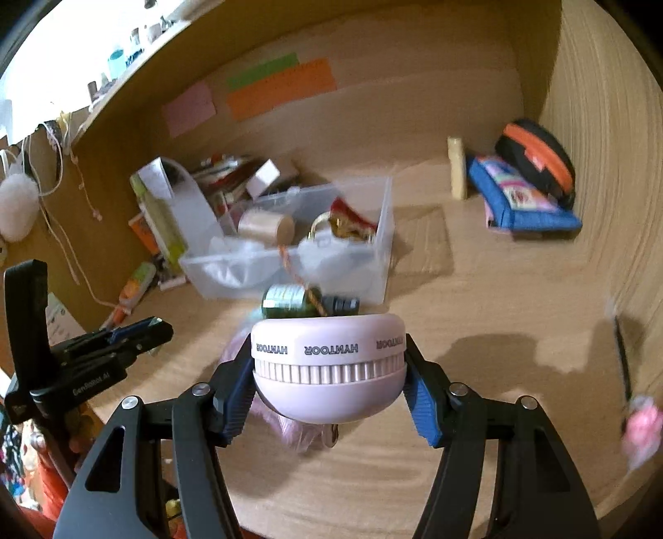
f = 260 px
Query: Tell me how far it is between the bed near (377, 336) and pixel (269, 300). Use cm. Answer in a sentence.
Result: The camera can't see the bed from here.
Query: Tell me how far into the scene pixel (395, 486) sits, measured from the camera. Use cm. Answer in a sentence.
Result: That's 11.8 centimetres.
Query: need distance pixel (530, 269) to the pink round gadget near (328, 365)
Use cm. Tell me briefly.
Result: Approximately 26.8 centimetres.
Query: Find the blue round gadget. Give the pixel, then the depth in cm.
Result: I can't see the blue round gadget here.
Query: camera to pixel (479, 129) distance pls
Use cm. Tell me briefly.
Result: Estimated at 32.0 centimetres.
